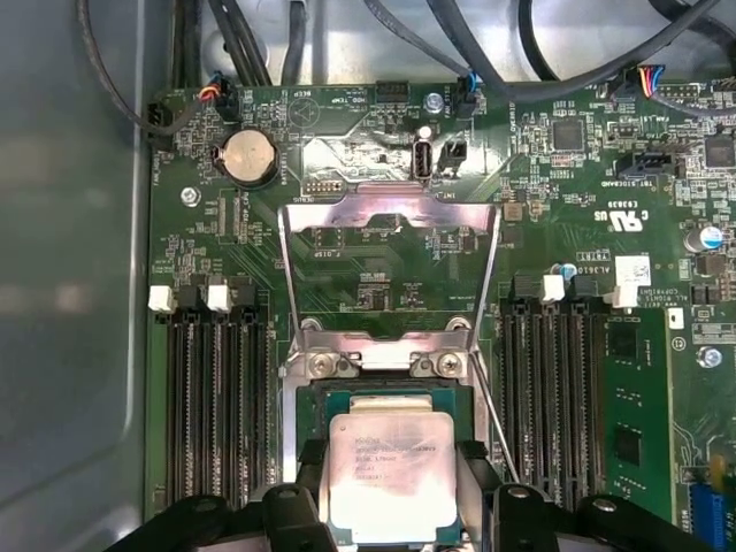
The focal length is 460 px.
If I flick the circuit board @ column 579, row 192 sideways toward whichever left-or-right border of the image is farthest, does it go left or right?
left
If the image were rotated 180 degrees, which side would the circuit board @ column 579, row 192 be on, left or right?
left
